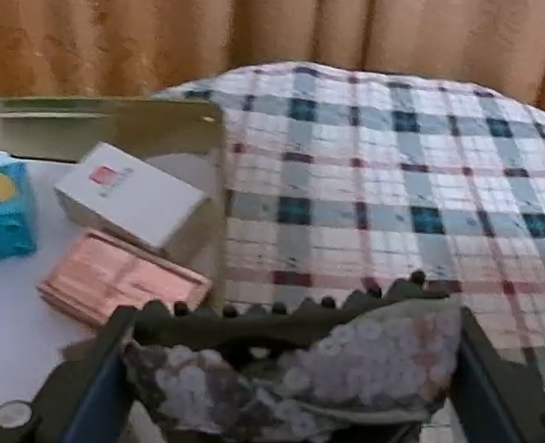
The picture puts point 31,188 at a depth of 25.3 cm.
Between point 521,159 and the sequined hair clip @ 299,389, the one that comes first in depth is the sequined hair clip @ 299,389.
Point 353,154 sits 34.7 cm from the camera.
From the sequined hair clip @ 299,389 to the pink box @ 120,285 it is 14.2 cm.
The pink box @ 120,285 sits 20.9 cm from the camera.
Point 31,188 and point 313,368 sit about 22.1 cm from each other.
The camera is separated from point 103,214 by 23.2 cm.
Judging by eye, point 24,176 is 23.9 cm from the camera.
